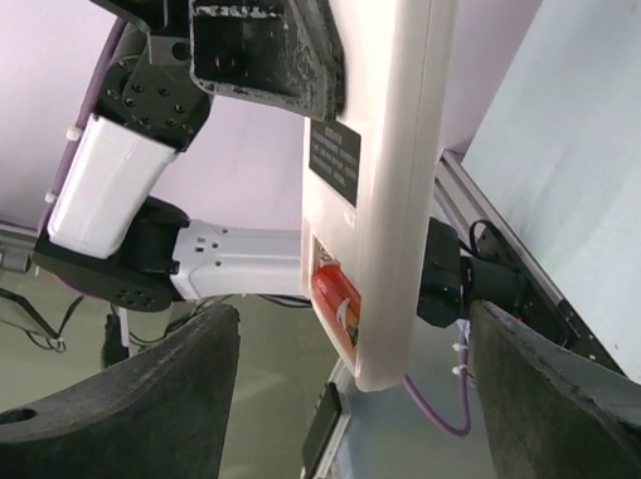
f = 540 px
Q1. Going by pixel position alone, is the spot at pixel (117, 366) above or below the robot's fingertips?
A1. In the shot, the spot at pixel (117, 366) is below the robot's fingertips.

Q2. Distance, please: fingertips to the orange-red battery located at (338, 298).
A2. Looks like 0.9 centimetres.

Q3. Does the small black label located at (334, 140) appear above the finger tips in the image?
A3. Yes.

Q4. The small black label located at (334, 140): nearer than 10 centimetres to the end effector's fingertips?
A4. yes

